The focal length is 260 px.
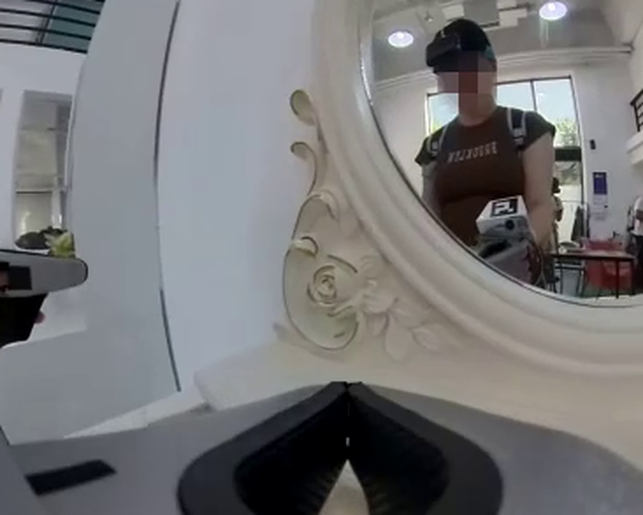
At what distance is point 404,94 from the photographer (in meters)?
0.247

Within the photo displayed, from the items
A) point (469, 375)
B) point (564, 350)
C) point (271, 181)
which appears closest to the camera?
point (564, 350)

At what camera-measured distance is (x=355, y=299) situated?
267mm

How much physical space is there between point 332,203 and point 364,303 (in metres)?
0.108

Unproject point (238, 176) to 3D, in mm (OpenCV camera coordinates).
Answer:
(-157, -150, 477)

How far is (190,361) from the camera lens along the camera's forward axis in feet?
2.380

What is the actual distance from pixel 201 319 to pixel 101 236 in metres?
0.391

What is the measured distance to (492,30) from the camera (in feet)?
0.605

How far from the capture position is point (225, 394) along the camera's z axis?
24.0 cm

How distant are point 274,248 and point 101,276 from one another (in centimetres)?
60.7

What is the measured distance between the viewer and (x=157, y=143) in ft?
2.450

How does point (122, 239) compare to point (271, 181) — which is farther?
point (122, 239)

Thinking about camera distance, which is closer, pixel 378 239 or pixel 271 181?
pixel 378 239

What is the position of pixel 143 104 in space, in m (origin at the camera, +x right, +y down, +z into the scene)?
(-0.571, -0.475, 0.690)

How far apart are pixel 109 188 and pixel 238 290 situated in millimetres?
543

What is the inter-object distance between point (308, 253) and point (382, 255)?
0.308 feet

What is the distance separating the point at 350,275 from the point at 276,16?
48.2 cm

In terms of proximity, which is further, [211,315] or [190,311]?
[190,311]

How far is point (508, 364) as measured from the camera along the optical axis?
183 millimetres

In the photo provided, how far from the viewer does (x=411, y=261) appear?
0.218 metres

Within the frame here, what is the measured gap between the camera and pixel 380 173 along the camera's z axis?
0.227 meters

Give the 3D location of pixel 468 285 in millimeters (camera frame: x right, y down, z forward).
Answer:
(115, 23, 190)

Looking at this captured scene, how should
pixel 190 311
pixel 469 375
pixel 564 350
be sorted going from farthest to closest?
1. pixel 190 311
2. pixel 469 375
3. pixel 564 350
